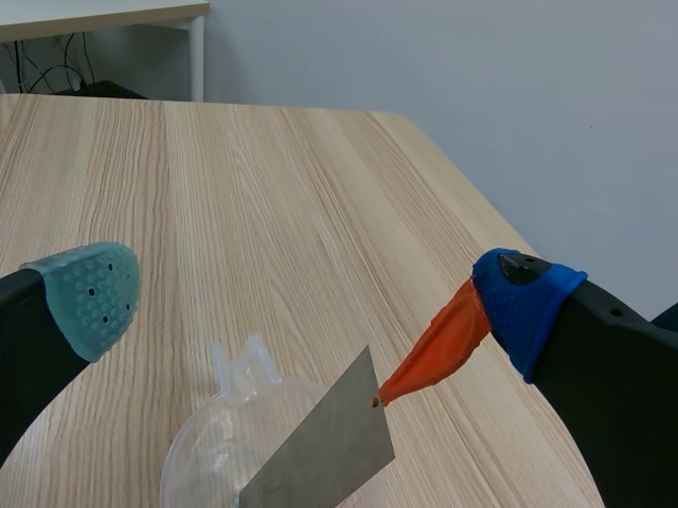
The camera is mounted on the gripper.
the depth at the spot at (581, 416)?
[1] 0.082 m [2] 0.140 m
[1] 0.082 m
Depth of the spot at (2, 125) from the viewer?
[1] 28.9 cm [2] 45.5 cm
[2] 45.5 cm
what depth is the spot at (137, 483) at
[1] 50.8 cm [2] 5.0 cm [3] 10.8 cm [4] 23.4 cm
[4] 23.4 cm
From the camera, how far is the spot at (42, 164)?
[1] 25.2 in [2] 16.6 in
[2] 16.6 in
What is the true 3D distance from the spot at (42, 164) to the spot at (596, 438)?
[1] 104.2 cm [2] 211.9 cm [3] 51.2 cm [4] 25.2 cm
[3] 51.2 cm
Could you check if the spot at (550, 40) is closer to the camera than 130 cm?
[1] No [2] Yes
[2] Yes
